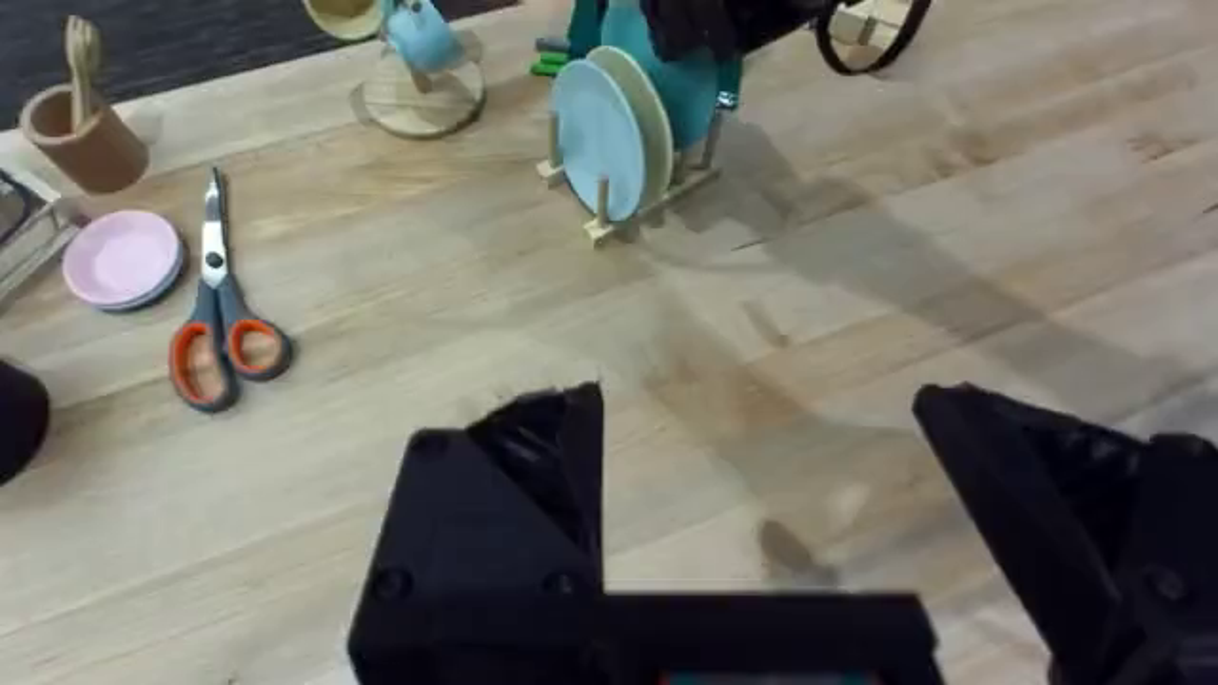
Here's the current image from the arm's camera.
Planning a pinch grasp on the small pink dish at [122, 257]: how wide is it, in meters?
roughly 0.079 meters
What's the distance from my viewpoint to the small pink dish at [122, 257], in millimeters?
The small pink dish at [122, 257] sits about 512 millimeters away.
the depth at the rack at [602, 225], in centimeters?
52.2 centimeters.
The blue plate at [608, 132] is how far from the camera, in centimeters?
46.8 centimeters from the camera.
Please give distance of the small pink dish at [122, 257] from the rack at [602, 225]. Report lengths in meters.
Roughly 0.355 meters in a straight line.
